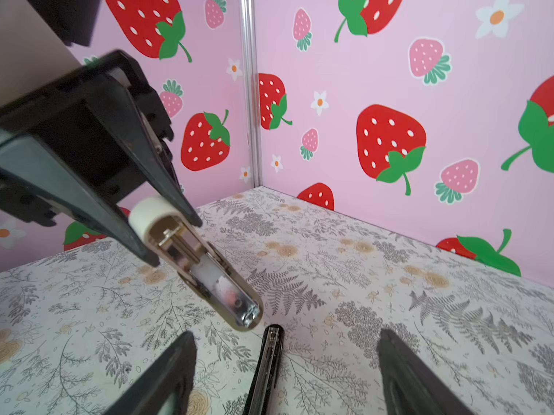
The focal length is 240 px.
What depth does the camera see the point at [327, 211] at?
About 72.3 cm
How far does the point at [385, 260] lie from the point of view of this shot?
About 49.6 cm
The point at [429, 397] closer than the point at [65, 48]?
Yes
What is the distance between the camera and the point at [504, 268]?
About 47.6 cm
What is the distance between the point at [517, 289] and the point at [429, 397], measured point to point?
About 52.1 cm
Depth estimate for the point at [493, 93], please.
About 42.8 cm
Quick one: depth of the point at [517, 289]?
About 40.7 cm
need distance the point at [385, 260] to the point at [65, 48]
About 52.6 cm
